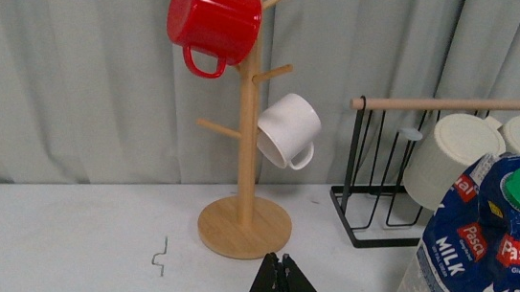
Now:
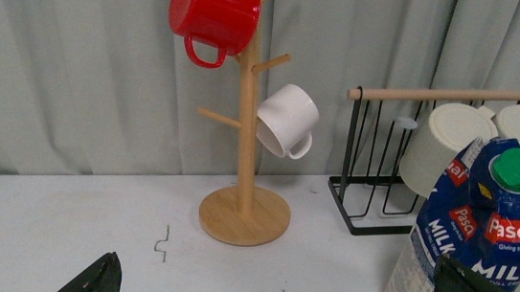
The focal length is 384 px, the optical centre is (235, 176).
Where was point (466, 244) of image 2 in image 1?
[476, 265]
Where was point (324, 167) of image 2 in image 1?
[325, 176]
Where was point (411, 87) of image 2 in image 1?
[414, 96]
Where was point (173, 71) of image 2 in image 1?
[172, 79]
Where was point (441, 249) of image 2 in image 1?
[450, 269]
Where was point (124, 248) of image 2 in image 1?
[120, 261]
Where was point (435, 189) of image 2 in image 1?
[442, 204]
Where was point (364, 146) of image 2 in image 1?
[366, 156]
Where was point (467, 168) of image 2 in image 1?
[477, 184]
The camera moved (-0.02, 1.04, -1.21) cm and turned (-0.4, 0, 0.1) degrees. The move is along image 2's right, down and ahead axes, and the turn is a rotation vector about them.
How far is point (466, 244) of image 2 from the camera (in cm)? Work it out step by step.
Same point in image 1: (476, 265)
Lens distortion: small
Corrected for the turn = (476, 265) rotated by (0.4, 0, -0.1) degrees = (476, 262)
Disparity in y = 262 - 244 = 18 px
Pixels from centre = 262 - 176 = 86 px
Depth = (focal length * move down - pixels from centre * move ahead) / disparity = (384 * 1.04 - 86 * (-1.21)) / 18 = (399.36 - (-104.06)) / 18 = 503.42 / 18 = 28.0 cm
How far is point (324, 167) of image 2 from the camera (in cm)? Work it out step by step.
Same point in image 1: (325, 176)
Lens distortion: small
Corrected for the turn = (325, 176) rotated by (0.4, 0, -0.1) degrees = (325, 173)
Disparity in y = 173 - 167 = 6 px, too small to triangulate
Depth ≈ 61.9 cm
